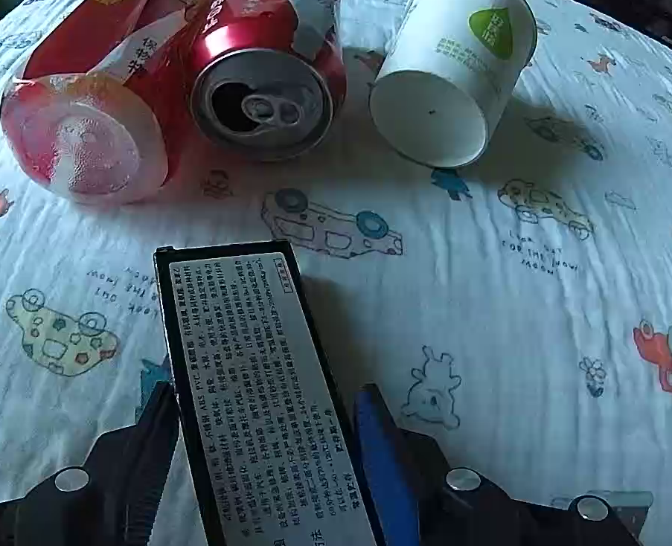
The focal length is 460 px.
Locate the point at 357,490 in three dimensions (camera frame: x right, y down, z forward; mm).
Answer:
(6, 49, 96)

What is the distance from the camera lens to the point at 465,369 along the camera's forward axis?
15.0 cm

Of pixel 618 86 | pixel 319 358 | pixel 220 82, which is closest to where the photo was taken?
pixel 319 358

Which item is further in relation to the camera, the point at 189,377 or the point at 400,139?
the point at 400,139

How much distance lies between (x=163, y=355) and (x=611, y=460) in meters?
0.165

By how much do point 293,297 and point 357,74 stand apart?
15.5cm

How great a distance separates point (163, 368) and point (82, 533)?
83mm

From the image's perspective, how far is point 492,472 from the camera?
0.432 ft

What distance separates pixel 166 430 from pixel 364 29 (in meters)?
0.264

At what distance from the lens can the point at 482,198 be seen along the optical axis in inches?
7.58

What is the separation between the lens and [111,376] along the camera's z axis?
5.25 inches

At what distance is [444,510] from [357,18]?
29.1 centimetres

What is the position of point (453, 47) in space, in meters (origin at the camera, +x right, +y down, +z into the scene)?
(0.048, -0.087, 0.159)

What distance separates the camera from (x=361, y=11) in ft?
0.922

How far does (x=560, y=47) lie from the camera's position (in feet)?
0.980

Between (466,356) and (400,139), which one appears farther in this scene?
(400,139)

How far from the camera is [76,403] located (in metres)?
0.126

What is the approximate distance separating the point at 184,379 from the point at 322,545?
51 millimetres

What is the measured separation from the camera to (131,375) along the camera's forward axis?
13.5cm

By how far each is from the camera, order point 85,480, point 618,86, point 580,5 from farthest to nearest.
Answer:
point 580,5 → point 618,86 → point 85,480

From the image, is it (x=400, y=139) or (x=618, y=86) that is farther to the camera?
(x=618, y=86)

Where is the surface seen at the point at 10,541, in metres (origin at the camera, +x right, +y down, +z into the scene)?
(-0.054, 0.047, 0.054)

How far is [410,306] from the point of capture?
0.526 ft
